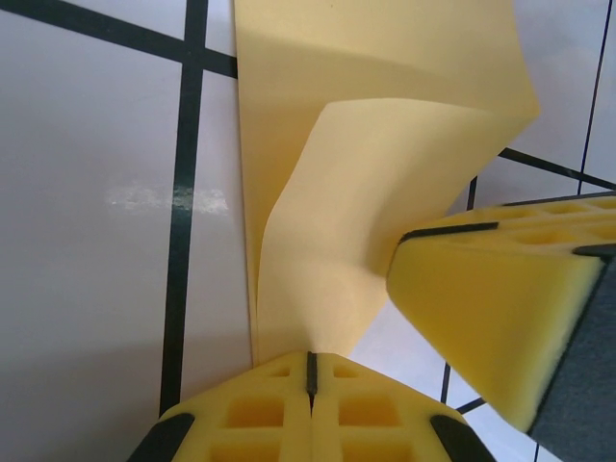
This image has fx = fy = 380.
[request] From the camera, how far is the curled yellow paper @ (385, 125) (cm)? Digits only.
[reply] 9.8
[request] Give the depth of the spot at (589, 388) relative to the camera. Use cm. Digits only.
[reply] 6.4
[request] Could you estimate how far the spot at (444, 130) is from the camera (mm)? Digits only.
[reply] 115
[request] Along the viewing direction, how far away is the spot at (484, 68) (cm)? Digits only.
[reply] 12.5
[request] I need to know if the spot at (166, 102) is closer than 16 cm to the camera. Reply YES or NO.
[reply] YES
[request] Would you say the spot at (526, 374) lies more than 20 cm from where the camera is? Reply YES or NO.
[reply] NO
